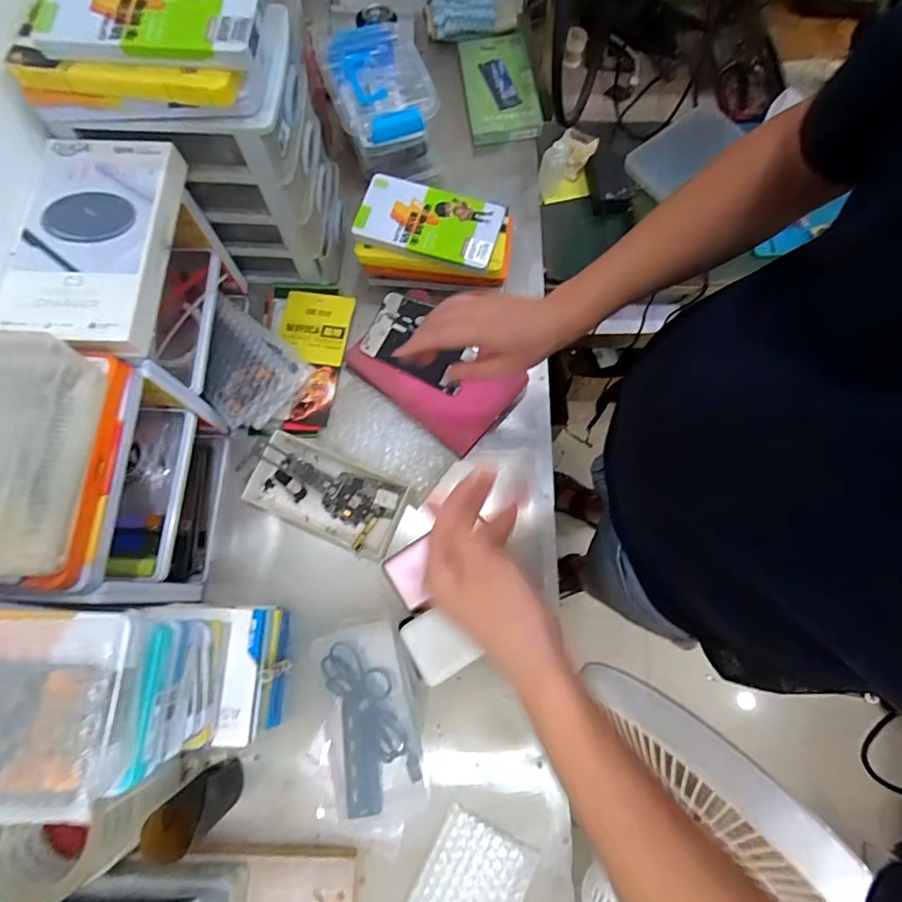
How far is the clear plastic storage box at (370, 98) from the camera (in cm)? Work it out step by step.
Opposite edges: (354, 24), (411, 174)
Actual size ≈ 22.6 cm
Size in pixels = √((411 - 354)² + (174 - 24)²) = 160 px
Focal length ≈ 500 px
Distance from the camera = focal length × actual size / size in pixels = 500 × 22.6 / 160 = 70.6 cm
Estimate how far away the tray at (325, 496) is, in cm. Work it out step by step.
Opposite edges: (255, 464), (397, 527)
Actual size ≈ 18.7 cm
Size in pixels = √((397 - 255)² + (527 - 464)²) = 155 px
Distance from the camera = focal length × actual size / size in pixels = 500 × 18.7 / 155 = 60.3 cm
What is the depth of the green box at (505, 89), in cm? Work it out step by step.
Opposite edges: (491, 37), (509, 143)
Actual size ≈ 16.7 cm
Size in pixels = √((509 - 491)² + (143 - 37)²) = 108 px
Distance from the camera = focal length × actual size / size in pixels = 500 × 16.7 / 108 = 77.3 cm
